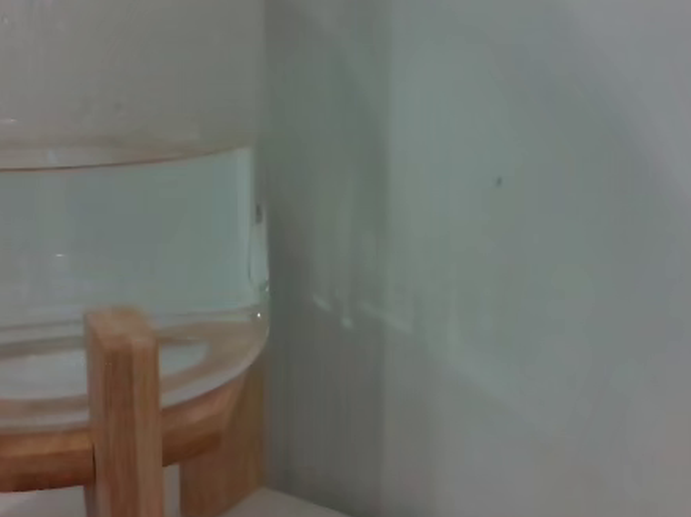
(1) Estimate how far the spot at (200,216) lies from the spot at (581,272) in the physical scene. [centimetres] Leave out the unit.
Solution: 14.9
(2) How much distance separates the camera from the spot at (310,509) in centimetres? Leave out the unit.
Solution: 45.0
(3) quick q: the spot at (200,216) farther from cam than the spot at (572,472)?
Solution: no
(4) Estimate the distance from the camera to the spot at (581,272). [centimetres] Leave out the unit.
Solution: 36.1
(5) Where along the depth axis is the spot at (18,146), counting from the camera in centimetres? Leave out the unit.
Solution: 27.6
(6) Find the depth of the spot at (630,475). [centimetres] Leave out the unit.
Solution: 36.9
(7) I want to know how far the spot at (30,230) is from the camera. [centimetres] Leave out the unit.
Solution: 28.2
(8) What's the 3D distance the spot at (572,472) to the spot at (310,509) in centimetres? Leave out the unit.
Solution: 13.0
